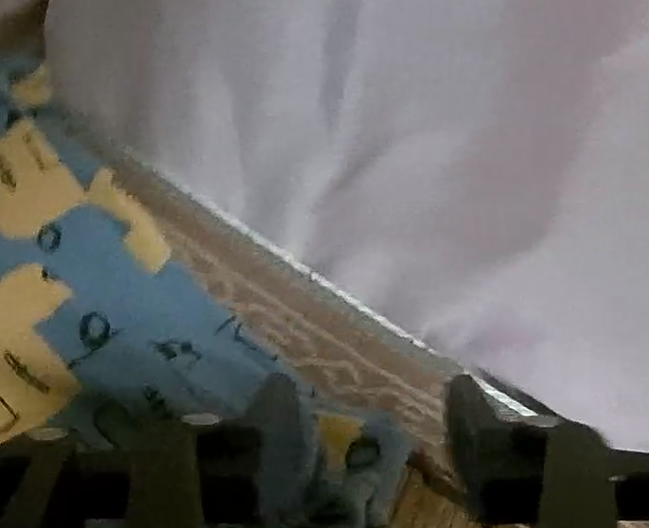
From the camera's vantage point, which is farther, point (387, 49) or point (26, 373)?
point (387, 49)

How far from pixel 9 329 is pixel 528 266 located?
179 millimetres

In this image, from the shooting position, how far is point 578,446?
87 millimetres

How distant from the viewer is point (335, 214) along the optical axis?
27.4 cm

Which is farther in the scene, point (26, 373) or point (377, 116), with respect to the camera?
point (377, 116)

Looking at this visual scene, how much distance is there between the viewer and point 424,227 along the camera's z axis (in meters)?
0.263

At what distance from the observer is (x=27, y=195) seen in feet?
0.683

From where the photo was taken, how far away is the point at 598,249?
23.8 centimetres

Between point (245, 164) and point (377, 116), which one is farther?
point (245, 164)

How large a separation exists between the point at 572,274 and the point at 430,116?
0.078m

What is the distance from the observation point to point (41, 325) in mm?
175

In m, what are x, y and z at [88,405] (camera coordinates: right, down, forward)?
(-0.059, 0.036, 0.168)

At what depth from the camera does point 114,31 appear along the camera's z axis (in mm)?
269

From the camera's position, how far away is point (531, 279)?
0.844ft

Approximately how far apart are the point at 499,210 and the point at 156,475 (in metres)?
0.192

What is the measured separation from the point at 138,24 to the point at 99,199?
8.0cm

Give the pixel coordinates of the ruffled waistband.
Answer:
[327, 517]

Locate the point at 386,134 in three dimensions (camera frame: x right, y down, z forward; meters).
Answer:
(0.022, -0.046, 0.246)
